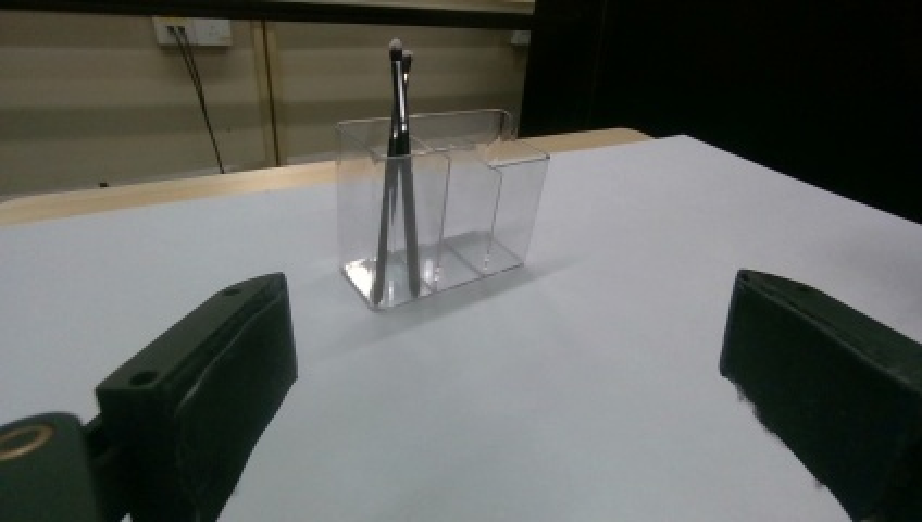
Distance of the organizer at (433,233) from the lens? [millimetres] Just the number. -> 279
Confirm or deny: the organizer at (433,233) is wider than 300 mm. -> no
